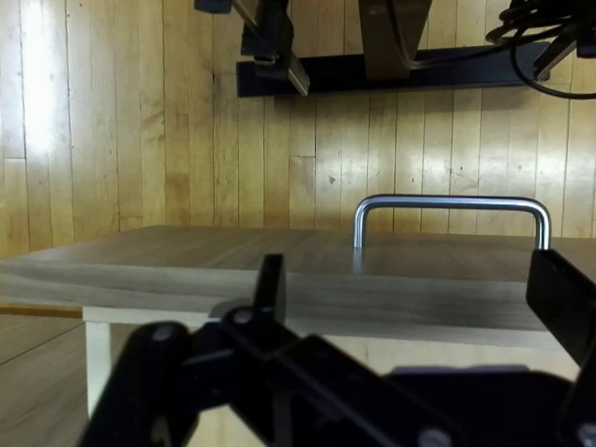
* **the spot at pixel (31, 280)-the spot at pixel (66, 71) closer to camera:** the spot at pixel (31, 280)
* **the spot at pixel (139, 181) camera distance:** 107.0cm
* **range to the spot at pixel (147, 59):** 103.4cm
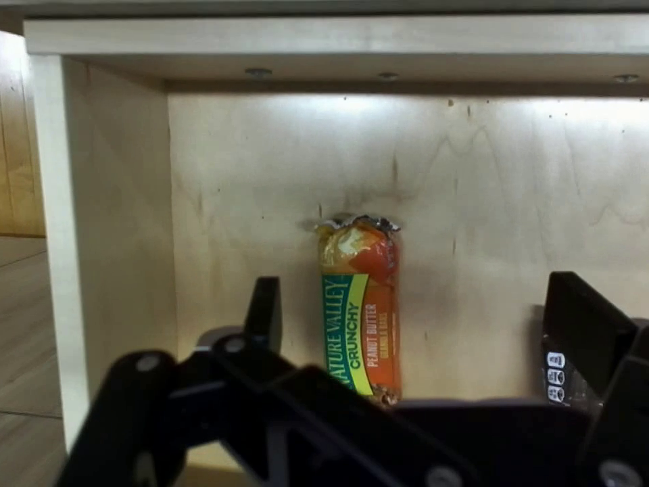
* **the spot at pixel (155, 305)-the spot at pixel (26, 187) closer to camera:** the spot at pixel (155, 305)
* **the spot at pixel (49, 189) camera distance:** 19.4cm
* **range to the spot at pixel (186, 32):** 17.2cm
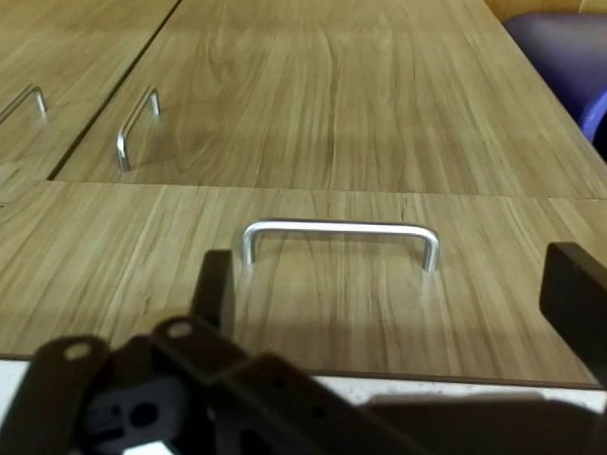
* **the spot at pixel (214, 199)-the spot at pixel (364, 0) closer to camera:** the spot at pixel (214, 199)
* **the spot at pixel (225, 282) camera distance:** 13.8cm
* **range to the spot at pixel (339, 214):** 36.3cm
